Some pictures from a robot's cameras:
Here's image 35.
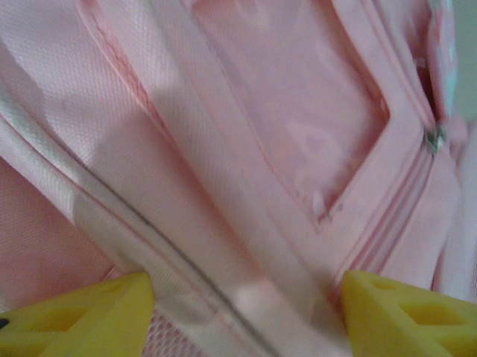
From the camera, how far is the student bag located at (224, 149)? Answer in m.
0.083m.

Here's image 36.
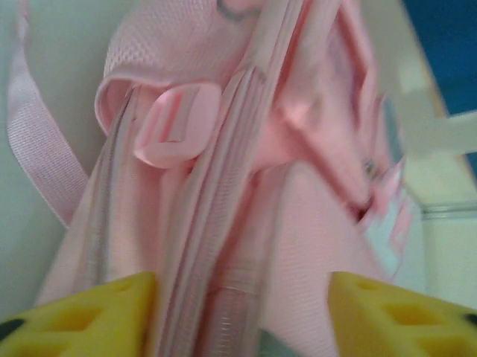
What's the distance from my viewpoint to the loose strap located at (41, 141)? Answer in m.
0.158m.

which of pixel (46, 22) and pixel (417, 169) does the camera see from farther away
Pixel (417, 169).

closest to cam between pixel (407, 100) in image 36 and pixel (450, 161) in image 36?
Pixel (407, 100) in image 36.

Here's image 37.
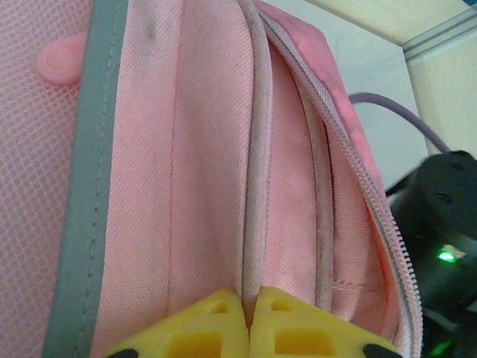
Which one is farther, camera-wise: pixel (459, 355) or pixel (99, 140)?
Pixel (459, 355).

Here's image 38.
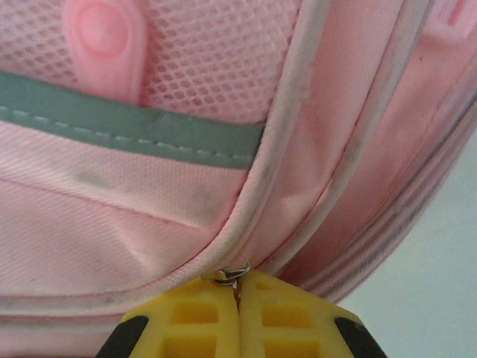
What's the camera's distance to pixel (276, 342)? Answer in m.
0.058m.

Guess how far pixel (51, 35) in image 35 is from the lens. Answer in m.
0.075m.

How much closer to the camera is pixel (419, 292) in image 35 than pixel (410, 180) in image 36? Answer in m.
0.591m.

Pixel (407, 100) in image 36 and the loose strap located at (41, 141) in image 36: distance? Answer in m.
0.477m.

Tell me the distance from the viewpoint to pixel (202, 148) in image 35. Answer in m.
0.081m.

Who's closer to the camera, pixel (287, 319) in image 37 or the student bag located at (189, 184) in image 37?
Pixel (287, 319) in image 37.

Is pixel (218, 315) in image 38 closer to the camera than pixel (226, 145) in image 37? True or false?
True.

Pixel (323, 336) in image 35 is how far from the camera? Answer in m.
0.091m.

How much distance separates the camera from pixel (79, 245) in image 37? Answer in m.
0.086m.

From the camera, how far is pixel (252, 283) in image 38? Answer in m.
0.079m.

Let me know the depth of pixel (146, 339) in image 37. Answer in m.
0.068m.

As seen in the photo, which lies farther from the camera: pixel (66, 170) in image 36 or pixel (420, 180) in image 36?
Pixel (420, 180) in image 36.

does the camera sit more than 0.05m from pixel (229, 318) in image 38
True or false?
True.

